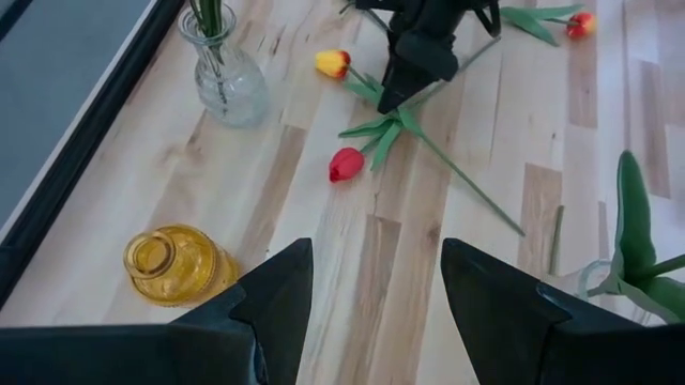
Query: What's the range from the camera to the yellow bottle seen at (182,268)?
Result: 10 inches.
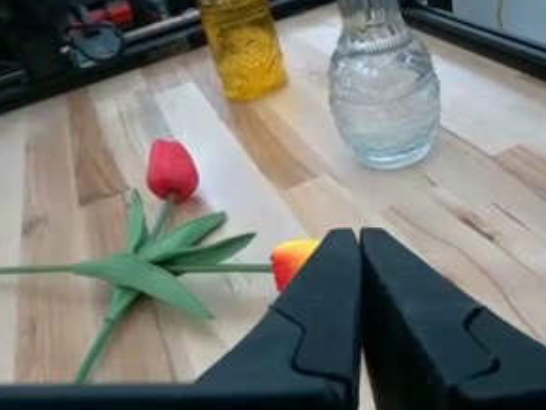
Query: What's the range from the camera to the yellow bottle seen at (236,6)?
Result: 21 inches.
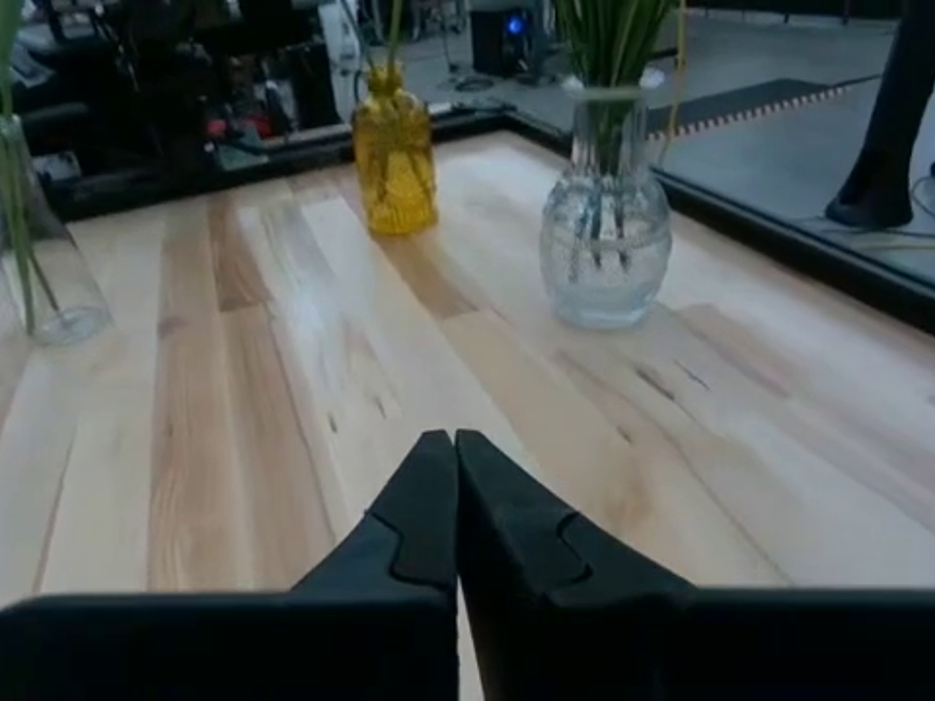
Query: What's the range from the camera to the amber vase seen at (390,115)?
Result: 20 inches.
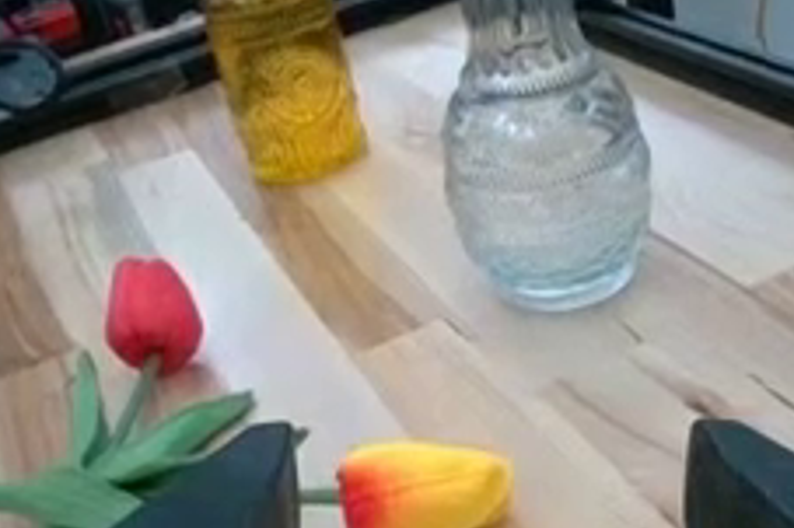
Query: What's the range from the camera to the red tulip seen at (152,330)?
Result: 16 inches.
